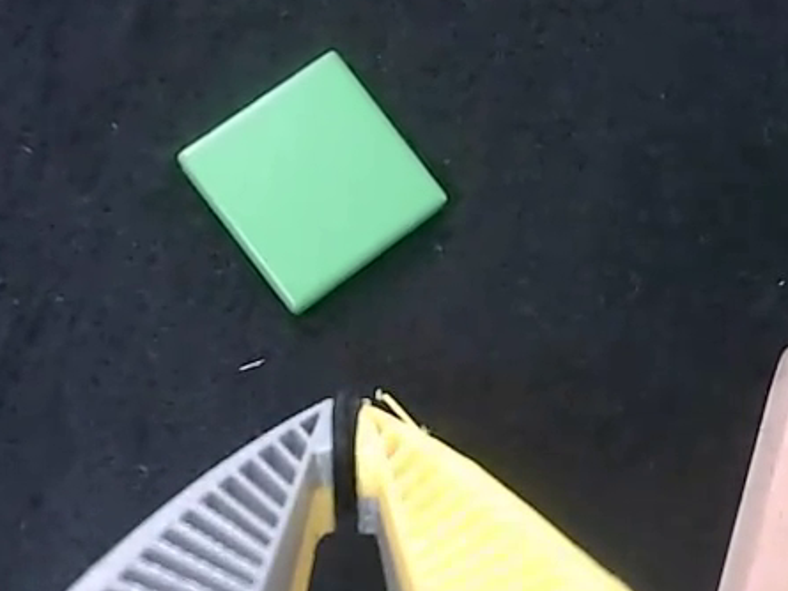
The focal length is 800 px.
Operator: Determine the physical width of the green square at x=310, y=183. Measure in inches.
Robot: about 1.4 inches
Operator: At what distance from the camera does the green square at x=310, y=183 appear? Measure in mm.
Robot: about 144 millimetres
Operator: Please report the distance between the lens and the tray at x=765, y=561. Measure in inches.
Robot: about 5.8 inches
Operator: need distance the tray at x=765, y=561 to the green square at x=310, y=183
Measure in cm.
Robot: about 10.8 centimetres
